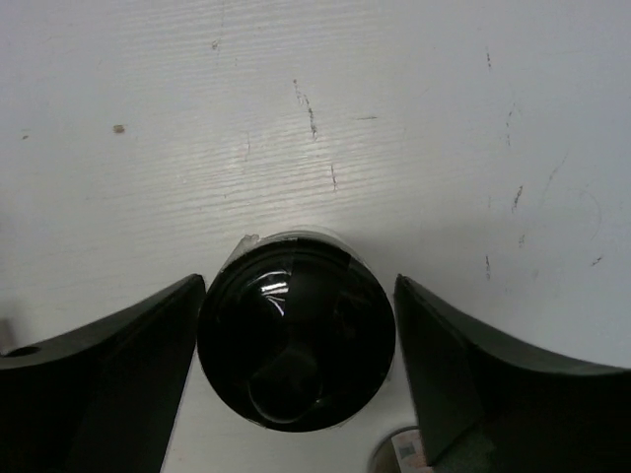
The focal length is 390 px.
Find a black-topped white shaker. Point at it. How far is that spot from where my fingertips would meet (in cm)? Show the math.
Where the fingertips would meet: at (299, 285), depth: about 14.9 cm
Black-topped white shaker: at (296, 330), depth: about 9.8 cm
Ahead = object depth - fingertip depth = 9.8 - 14.9 = -5.1 cm
Right of the fingertips: about 0.1 cm
Down from the fingertips: about 0.6 cm
Total distance = sqrt(ahead^2 + right^2 + down^2) = sqrt((-5.1)^2 + 0.1^2 + 0.6^2) = 5.1 cm
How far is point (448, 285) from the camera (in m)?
0.224
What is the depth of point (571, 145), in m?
0.219
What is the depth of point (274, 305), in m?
0.104
